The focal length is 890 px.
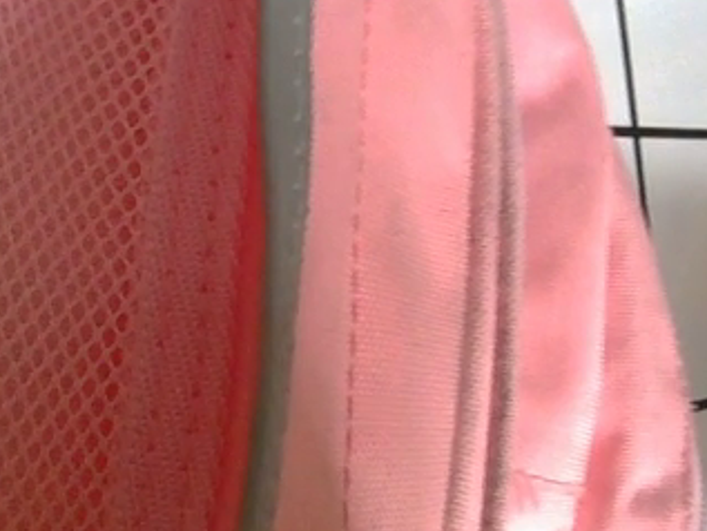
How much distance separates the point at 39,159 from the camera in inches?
3.50

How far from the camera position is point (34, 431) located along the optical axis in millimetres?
85

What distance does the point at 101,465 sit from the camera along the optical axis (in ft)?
0.293

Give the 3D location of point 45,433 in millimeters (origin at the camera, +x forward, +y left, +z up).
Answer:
(86, 31, -17)

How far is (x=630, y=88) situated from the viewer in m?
0.331

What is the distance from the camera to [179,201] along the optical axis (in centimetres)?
9.6

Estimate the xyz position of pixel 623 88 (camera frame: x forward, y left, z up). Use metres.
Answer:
(0.329, -0.095, 0.063)

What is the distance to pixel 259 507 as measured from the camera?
88 mm

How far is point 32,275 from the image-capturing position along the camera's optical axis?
88 millimetres

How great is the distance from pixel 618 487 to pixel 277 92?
109 mm

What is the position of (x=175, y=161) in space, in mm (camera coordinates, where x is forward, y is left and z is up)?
(97, 20, 12)

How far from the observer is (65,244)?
90mm

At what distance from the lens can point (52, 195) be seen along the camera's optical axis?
9.0 centimetres

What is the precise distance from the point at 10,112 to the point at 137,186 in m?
0.016

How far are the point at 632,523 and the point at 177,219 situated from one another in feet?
0.373
